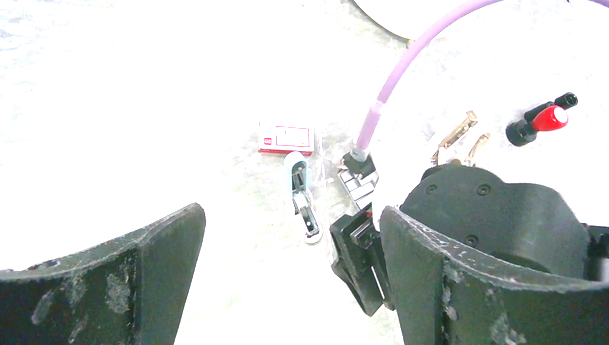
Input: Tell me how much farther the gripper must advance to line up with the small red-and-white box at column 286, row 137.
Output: roughly 0.201 metres
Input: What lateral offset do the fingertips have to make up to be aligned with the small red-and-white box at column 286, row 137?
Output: 0.017 metres to the left
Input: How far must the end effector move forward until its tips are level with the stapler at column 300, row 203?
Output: roughly 0.126 metres
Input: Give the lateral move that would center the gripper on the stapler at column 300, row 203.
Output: 0.001 metres to the right
